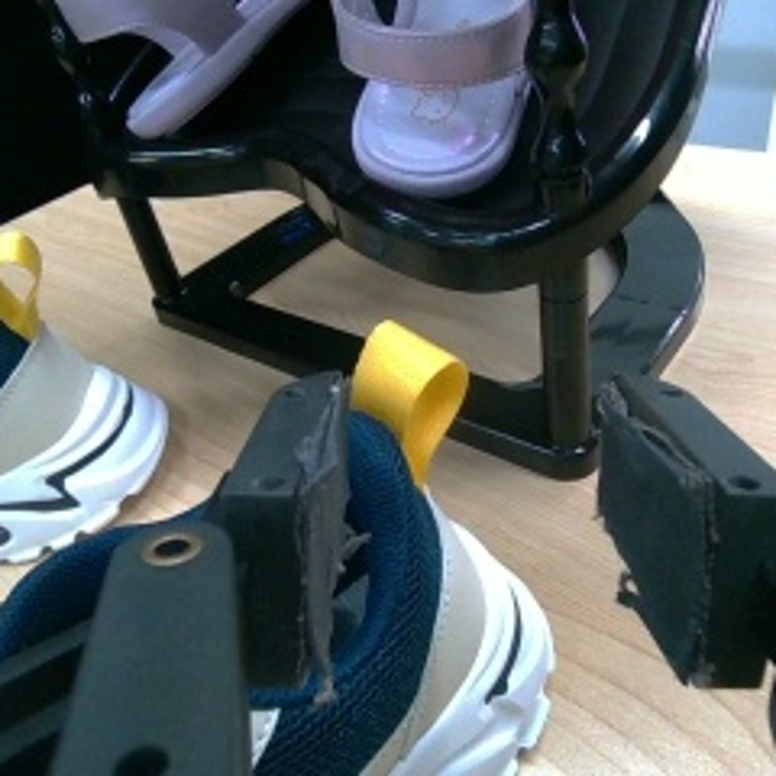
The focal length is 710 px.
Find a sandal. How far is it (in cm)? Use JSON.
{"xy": [438, 59], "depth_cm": 18.3}
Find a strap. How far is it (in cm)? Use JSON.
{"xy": [409, 386], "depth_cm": 14.9}
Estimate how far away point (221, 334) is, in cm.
36.3
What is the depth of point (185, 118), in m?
0.285
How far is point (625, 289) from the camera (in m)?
0.333
